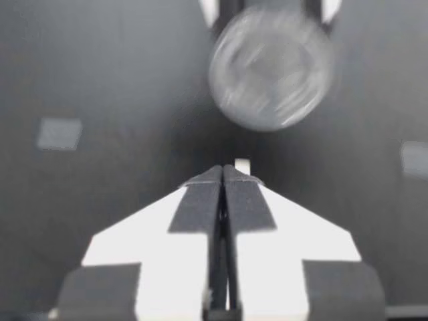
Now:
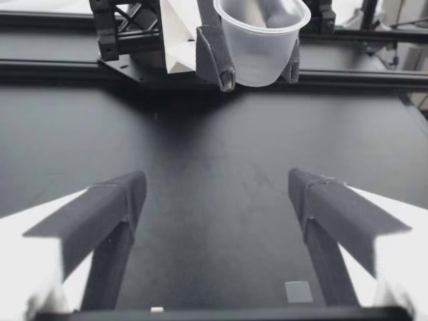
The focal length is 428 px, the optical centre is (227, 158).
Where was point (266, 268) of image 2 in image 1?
[379, 124]
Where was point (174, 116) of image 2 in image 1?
out of view
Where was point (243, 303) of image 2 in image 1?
[347, 166]
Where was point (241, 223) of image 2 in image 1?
[348, 61]
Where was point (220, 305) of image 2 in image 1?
[319, 165]
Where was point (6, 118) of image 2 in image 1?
out of view
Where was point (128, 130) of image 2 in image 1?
out of view
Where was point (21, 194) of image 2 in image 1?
[67, 0]
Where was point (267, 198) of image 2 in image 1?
[385, 30]
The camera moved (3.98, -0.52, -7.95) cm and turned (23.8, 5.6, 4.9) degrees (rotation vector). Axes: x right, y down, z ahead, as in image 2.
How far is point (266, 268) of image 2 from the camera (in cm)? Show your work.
In image 1: (379, 124)
Lens distortion: small
Corrected for the turn = (379, 124) rotated by (-23.8, -5.6, -4.9) degrees = (343, 294)
Parallax in x = 343 − 266 = 77 px
Pixels from centre = 343 − 227 = 116 px
Depth = (focal length × move right − pixels from centre × move ahead) ÷ parallax = (428 × 3.98 − 116 × (-7.95)) ÷ 77 = (1703.44 − (-922.2)) ÷ 77 = 2625.64 ÷ 77 = 34.1 cm
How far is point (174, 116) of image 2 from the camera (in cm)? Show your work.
In image 1: out of view, so can't triangulate
Estimated depth ≈ 49.8 cm
